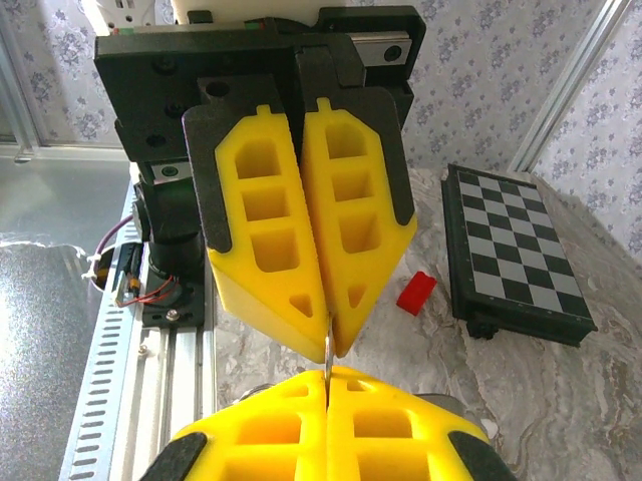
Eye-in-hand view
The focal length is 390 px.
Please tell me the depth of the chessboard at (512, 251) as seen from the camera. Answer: 24 inches
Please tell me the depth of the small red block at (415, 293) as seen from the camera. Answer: 21 inches
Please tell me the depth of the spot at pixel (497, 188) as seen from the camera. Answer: 29 inches
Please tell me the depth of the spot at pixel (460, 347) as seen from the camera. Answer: 20 inches
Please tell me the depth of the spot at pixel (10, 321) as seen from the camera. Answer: 17 inches
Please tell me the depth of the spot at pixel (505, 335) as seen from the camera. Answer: 21 inches
